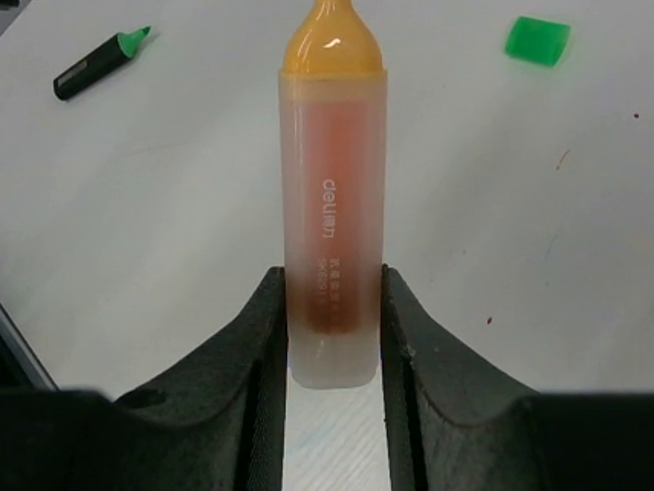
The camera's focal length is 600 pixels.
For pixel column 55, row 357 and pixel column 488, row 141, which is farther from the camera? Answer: pixel column 55, row 357
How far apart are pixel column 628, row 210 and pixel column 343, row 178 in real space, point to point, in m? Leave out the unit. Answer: 0.23
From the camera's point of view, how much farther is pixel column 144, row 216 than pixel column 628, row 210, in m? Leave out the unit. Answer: 0.12
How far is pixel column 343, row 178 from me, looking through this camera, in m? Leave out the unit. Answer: 0.13
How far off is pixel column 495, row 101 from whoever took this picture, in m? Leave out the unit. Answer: 0.35
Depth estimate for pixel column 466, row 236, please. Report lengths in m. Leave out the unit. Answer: 0.33
